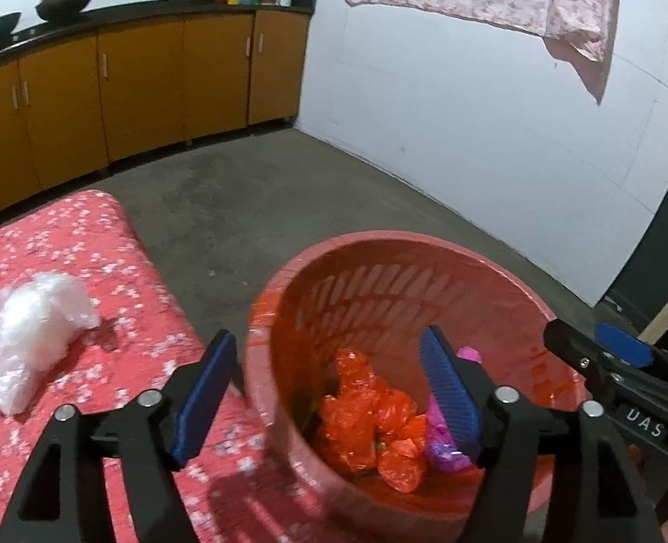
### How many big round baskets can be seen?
One

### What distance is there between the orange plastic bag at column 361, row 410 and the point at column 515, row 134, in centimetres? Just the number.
114.6

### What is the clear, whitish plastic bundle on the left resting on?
A red floral cloth

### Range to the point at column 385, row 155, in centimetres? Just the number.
148.9

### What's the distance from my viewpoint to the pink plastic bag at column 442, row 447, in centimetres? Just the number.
27.1

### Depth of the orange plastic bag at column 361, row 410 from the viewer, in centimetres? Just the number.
30.9

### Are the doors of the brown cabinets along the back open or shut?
The cabinet doors are shut.

